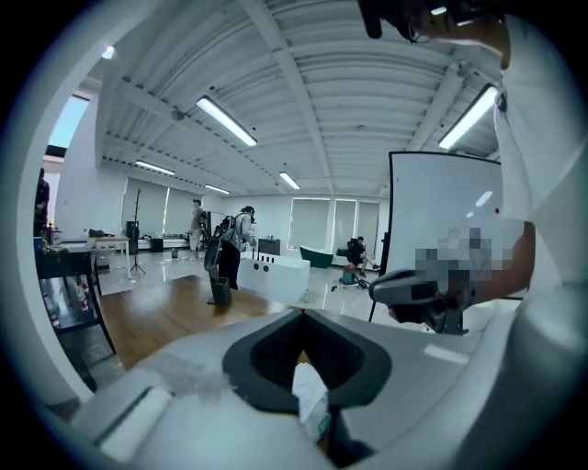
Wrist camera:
**Question:** What's the length of the vector from the surface at (173, 283) to the small black box near (220, 291)? Round it. Use a full sentence.
**Answer:** The real-world distance between the surface at (173, 283) and the small black box near (220, 291) is approximately 0.4 metres.

**Question:** Where along the depth axis is the small black box near (220, 291), counting from the camera? Round it. Use a full sentence.
**Answer:** Along the camera's viewing axis, the small black box near (220, 291) is 0.5 metres out.

**Question:** What is the direct line distance between the surface at (313, 306) and the surface at (288, 149)? Round it. Use a full sentence.
**Answer:** Going straight from the surface at (313, 306) to the surface at (288, 149) covers 3.1 metres.

